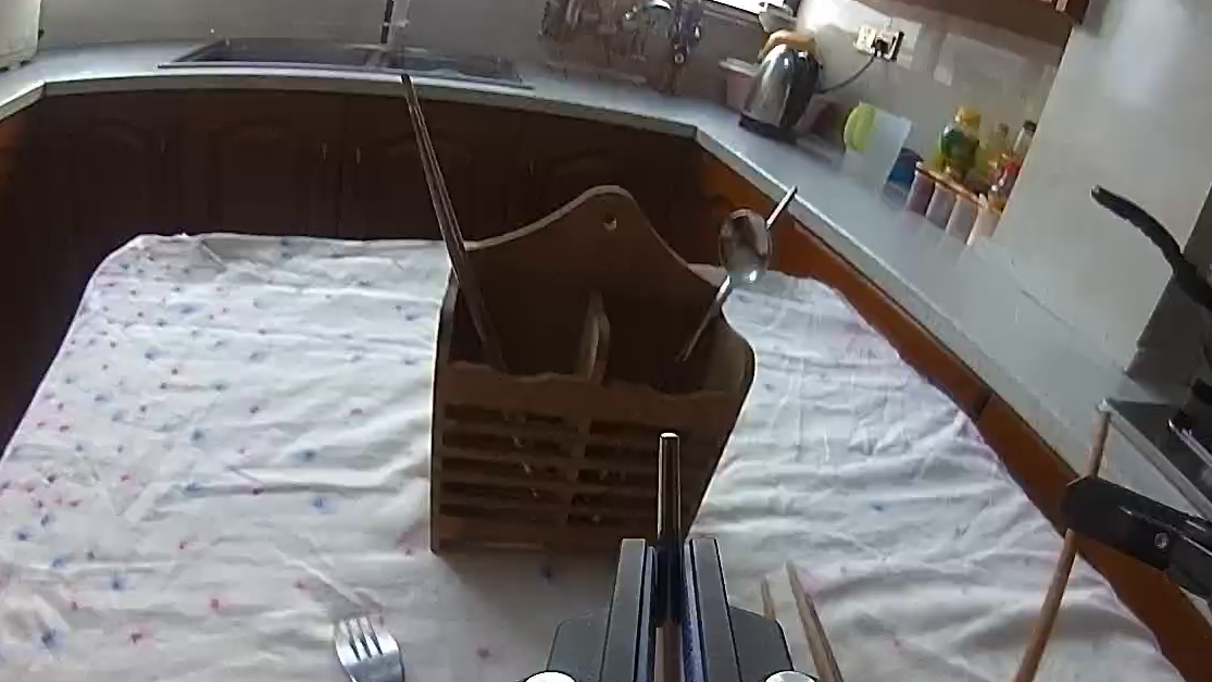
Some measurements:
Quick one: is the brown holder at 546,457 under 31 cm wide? Yes
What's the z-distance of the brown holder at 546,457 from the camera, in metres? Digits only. 0.317
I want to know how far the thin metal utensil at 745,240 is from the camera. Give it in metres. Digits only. 0.339
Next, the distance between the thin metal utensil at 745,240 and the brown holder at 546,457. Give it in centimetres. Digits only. 14.8
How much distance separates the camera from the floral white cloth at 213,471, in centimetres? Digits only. 32.3
